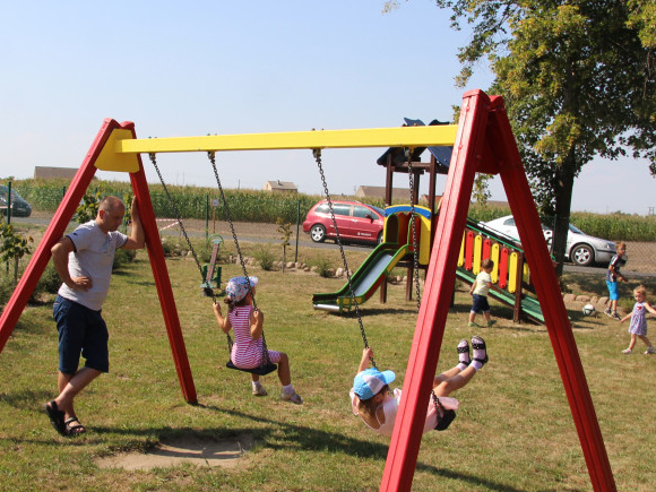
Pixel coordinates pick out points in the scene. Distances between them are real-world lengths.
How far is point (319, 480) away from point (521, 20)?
488 inches

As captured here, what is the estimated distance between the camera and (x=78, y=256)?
18.8 feet

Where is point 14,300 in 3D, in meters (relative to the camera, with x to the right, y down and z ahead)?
(-2.49, 0.43, 5.77)

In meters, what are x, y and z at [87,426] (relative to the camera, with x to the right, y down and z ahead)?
(-1.93, 1.45, 5.88)

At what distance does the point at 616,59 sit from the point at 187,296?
370 inches

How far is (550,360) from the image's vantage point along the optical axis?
10002 mm

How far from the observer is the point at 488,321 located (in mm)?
13019

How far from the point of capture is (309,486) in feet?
16.5

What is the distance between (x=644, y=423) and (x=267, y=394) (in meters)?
3.52

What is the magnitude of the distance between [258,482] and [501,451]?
2107 millimetres

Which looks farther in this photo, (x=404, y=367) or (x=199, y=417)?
(x=404, y=367)

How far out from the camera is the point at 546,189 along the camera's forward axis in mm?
19379

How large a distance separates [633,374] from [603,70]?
27.7 ft

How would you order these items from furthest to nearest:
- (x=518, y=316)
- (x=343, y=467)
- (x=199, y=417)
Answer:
(x=518, y=316), (x=199, y=417), (x=343, y=467)

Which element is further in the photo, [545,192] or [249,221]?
[249,221]

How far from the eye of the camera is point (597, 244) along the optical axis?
2514 cm

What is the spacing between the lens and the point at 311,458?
559 cm

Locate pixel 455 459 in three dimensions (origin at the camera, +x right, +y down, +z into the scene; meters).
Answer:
(0.96, 1.62, 5.81)

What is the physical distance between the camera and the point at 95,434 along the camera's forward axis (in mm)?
5721

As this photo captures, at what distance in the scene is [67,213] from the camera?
5.93 meters

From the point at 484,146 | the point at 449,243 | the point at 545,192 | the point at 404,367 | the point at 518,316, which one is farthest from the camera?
the point at 545,192

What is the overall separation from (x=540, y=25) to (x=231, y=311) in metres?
10.7

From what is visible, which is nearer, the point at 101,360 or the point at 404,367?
the point at 101,360
